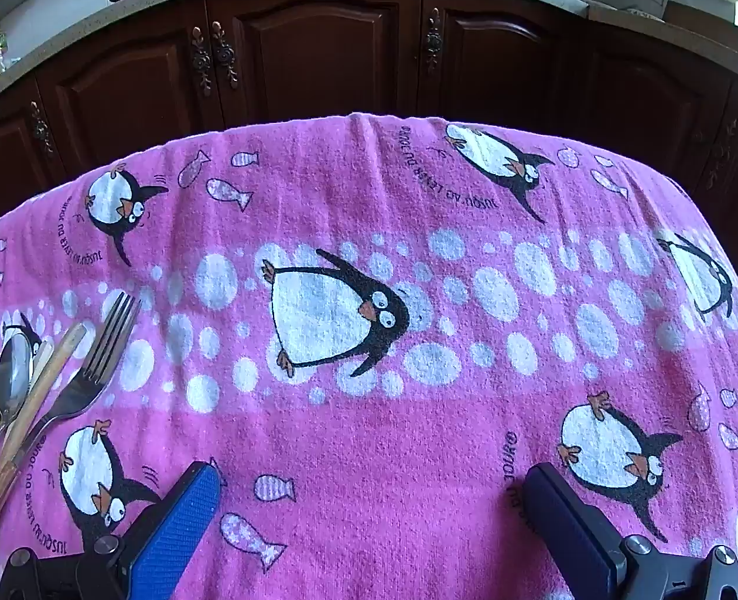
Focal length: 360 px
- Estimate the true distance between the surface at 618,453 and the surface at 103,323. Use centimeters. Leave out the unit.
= 22.6
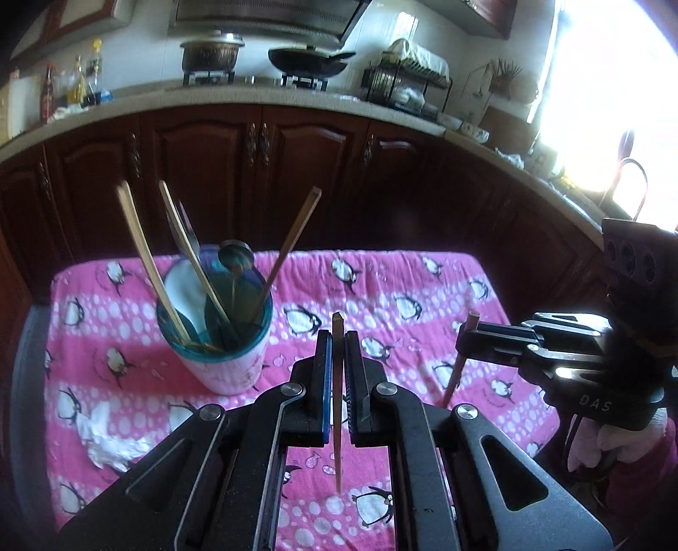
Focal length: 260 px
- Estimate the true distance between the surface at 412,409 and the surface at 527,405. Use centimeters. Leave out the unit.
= 46.0
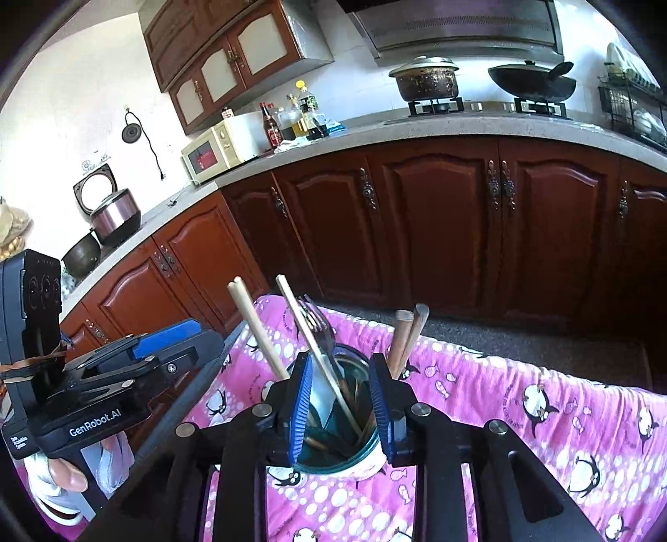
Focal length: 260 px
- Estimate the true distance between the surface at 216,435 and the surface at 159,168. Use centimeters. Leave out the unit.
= 180.3
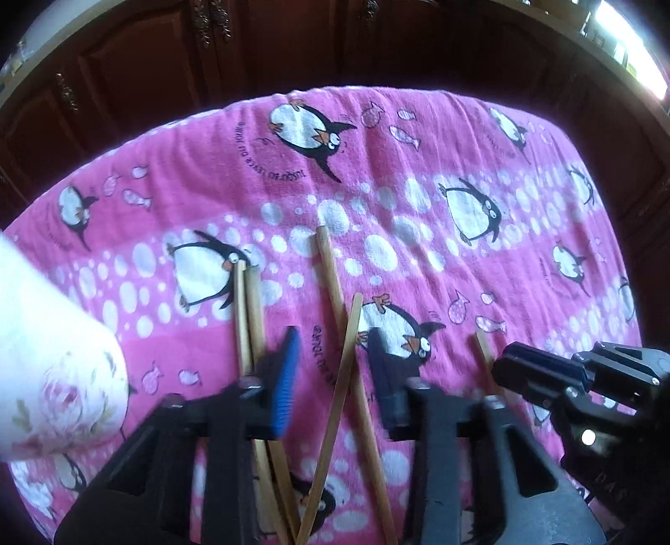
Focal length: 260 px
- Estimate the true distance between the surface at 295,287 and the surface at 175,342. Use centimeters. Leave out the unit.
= 8.0
